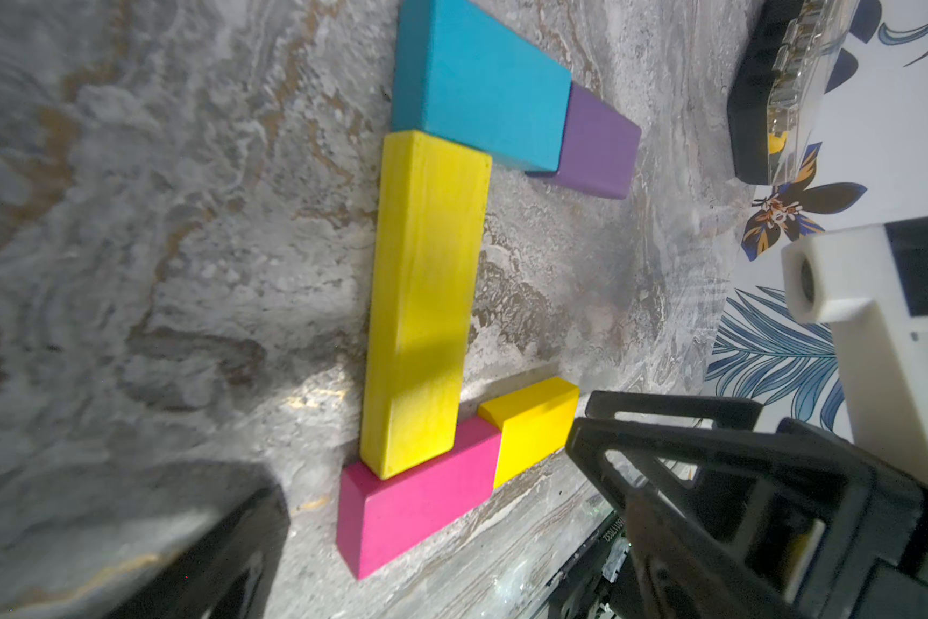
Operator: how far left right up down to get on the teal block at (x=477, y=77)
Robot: right 0.6 cm, then up 9.5 cm
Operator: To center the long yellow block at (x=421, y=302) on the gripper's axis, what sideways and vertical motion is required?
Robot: left 0.9 cm, then up 4.5 cm
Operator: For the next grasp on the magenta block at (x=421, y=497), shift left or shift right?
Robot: left
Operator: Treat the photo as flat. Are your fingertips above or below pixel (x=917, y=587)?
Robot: above
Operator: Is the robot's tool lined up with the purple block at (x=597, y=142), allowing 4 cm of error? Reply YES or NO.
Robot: NO
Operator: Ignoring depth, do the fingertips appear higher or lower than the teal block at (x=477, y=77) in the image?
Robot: lower
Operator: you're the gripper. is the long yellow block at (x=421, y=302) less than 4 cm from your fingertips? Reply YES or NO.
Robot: NO
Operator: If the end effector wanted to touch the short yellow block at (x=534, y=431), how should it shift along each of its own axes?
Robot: right 3.5 cm, then down 2.9 cm, then forward 5.6 cm
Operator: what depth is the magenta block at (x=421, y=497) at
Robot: 11.6 cm
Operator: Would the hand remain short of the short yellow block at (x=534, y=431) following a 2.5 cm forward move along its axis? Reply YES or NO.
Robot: YES
